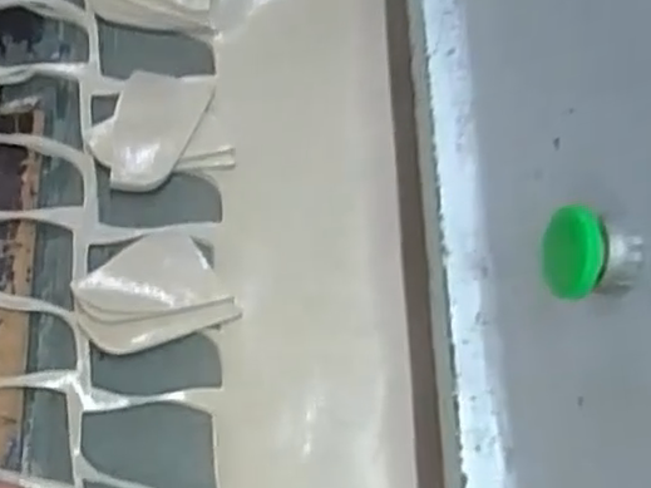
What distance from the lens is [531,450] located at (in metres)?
0.45

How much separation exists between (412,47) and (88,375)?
0.30 meters

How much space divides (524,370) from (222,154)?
0.827 ft

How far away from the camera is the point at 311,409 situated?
53.3 centimetres

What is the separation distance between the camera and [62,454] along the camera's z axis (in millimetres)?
508

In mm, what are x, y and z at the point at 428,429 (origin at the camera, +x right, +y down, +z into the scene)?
(55, 106, 471)

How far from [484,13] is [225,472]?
37.5 centimetres

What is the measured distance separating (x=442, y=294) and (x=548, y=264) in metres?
0.12

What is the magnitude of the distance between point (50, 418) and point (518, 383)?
29.1 centimetres

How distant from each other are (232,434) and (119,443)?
0.242 ft

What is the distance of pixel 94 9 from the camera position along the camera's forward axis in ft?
1.99

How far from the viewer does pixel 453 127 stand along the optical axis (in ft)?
1.72

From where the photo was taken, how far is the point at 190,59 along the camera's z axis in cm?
61.5

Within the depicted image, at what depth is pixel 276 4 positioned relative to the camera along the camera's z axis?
65.2 cm

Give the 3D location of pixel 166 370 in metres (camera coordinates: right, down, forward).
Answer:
(-0.106, 0.084, 0.523)

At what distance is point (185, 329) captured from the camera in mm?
533

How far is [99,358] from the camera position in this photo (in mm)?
520

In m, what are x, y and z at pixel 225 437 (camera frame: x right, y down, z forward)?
(-0.066, 0.126, 0.514)
